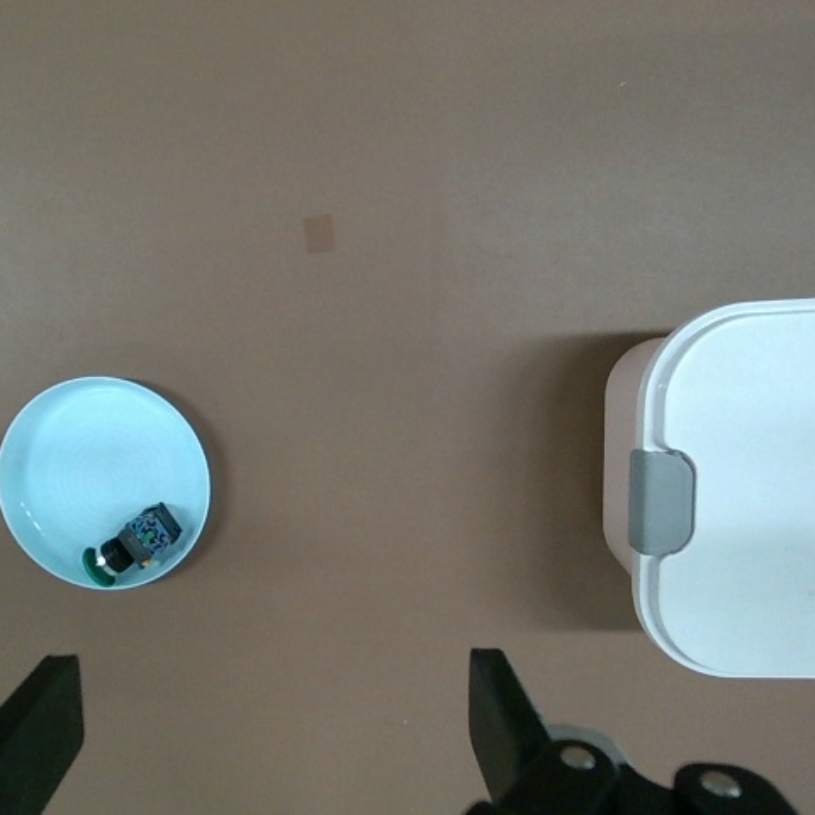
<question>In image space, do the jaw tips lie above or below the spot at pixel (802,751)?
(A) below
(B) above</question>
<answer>B</answer>
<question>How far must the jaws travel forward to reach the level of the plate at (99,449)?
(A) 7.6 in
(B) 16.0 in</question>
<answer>B</answer>
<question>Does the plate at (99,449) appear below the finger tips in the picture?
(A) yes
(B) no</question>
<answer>B</answer>
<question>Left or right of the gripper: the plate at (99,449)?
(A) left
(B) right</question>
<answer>A</answer>
